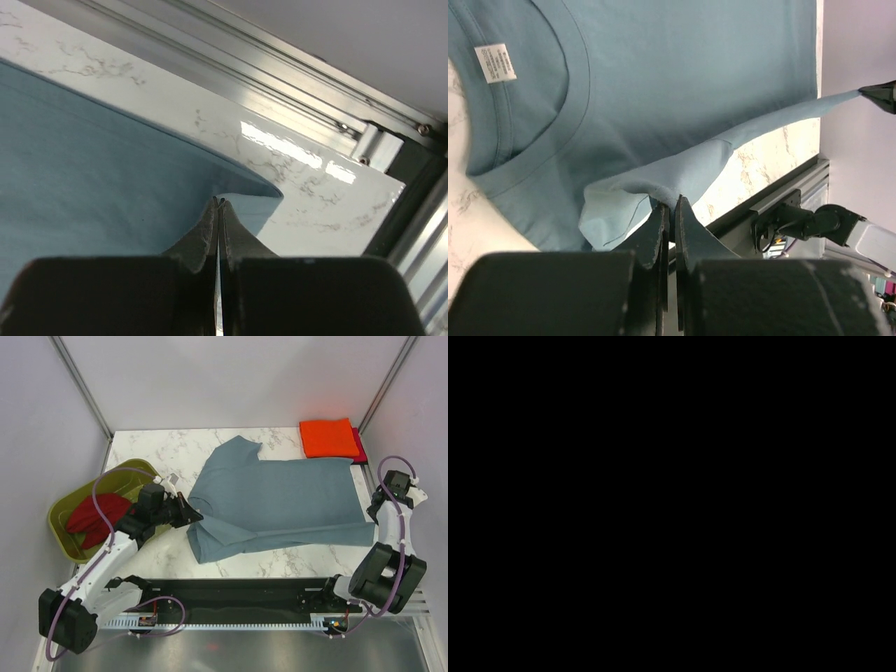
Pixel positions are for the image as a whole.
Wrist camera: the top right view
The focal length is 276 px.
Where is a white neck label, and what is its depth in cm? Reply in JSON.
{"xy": [495, 63], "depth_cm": 20.9}
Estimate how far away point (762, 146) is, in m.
0.508
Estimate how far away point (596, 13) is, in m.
0.262
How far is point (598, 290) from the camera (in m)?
0.031
